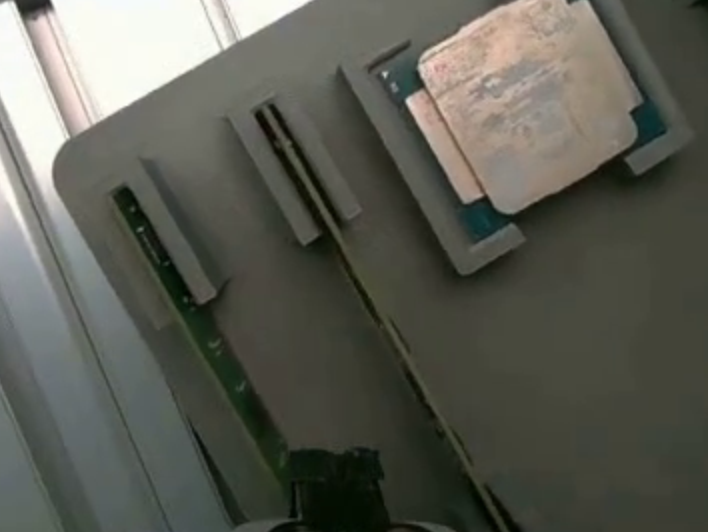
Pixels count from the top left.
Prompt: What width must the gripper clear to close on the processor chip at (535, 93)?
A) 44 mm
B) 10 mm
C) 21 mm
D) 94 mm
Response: A

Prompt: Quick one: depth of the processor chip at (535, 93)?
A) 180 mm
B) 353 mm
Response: A

